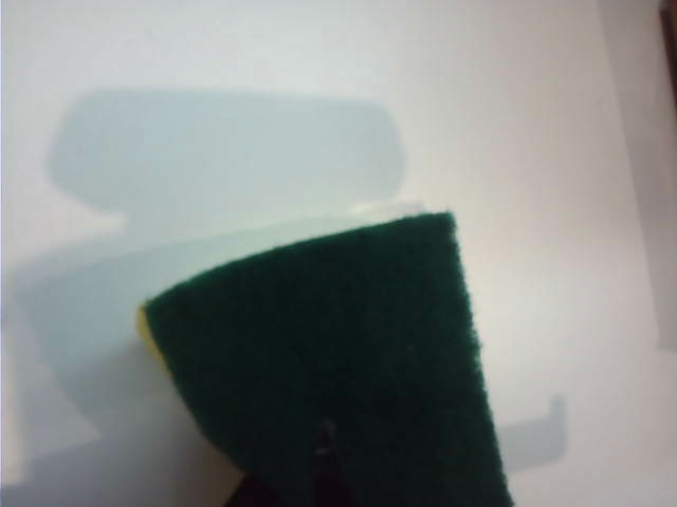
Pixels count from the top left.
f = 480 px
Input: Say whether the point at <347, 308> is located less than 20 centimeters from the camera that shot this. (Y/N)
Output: Y
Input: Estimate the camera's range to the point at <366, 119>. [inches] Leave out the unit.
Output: 5.3
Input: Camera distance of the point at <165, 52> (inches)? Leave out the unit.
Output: 4.5
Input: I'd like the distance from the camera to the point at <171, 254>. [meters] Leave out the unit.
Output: 0.114
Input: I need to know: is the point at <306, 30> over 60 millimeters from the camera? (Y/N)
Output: Y
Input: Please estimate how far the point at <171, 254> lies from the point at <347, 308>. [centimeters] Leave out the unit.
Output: 4.6
